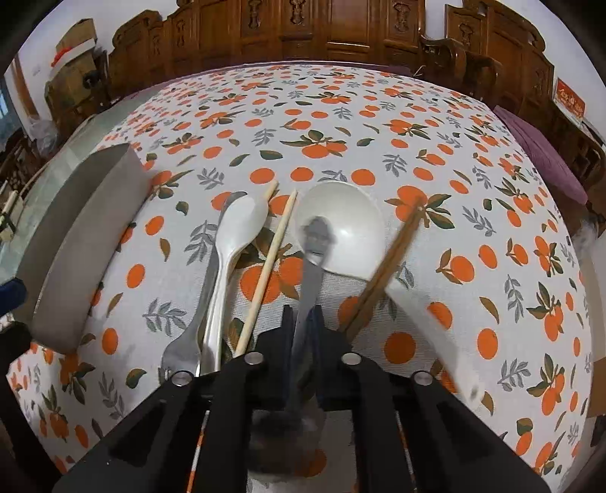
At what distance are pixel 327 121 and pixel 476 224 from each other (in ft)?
0.64

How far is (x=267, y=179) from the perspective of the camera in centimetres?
19.2

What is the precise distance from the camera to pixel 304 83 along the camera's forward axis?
12.84 inches

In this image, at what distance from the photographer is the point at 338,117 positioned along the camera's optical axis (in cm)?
24.7

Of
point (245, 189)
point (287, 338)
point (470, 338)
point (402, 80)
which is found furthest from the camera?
point (402, 80)

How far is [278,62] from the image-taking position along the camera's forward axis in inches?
31.58

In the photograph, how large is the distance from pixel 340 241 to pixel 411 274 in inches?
2.07

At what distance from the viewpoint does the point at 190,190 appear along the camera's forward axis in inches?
7.60

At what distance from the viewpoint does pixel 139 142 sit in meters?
0.27

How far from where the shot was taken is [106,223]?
149 millimetres

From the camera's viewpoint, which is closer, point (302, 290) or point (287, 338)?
point (287, 338)

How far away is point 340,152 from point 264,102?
172mm

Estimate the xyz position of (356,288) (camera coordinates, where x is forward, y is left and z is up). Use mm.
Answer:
(138, -33, -20)

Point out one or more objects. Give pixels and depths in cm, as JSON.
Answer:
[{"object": "white spoon", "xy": [235, 235], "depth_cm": 14.1}, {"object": "table", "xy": [341, 114], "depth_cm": 25.1}, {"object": "metal spoon", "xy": [309, 281], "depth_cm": 14.0}, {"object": "fork", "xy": [182, 349], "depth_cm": 10.8}]

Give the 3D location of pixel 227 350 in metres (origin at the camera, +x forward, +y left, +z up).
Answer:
(0.122, 0.043, -0.055)

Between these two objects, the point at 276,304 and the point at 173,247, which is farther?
the point at 173,247

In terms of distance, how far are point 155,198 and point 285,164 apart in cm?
13.2

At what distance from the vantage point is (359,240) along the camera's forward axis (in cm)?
14.7
